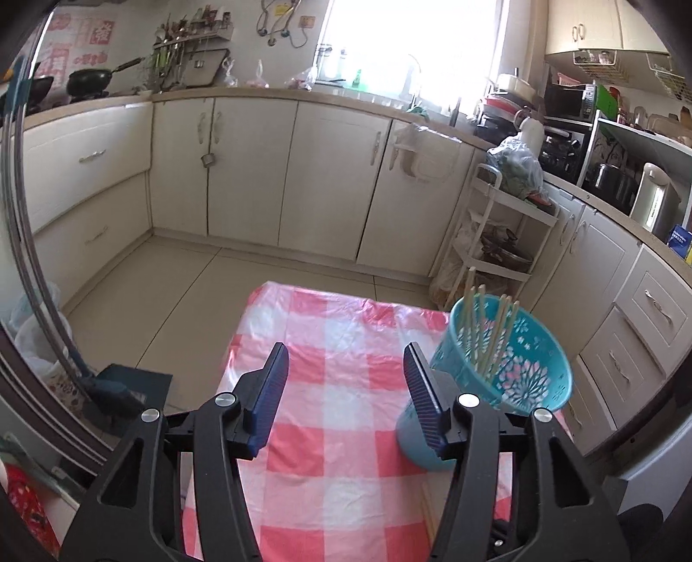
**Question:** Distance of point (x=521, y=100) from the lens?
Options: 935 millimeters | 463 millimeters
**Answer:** 935 millimeters

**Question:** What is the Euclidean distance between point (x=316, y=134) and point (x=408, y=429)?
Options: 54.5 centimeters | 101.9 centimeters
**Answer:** 101.9 centimeters

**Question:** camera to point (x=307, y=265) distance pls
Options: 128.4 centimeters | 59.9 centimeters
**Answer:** 128.4 centimeters

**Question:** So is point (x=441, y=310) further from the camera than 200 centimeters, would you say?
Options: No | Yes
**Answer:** No

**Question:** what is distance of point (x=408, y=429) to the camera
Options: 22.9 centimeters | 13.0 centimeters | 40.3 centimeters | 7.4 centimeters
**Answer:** 22.9 centimeters

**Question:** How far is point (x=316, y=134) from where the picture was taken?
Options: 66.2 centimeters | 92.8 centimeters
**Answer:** 92.8 centimeters

